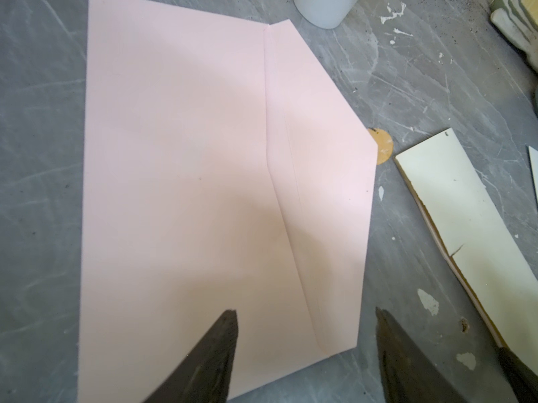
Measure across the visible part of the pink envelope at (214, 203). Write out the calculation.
True size ≈ 15.4 cm
Endpoints: (83, 200), (370, 208)
Size in pixels = √((370 − 83)² + (208 − 200)²) = 287 px
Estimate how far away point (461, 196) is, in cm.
20.9
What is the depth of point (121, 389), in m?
0.095
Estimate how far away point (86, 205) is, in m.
0.106
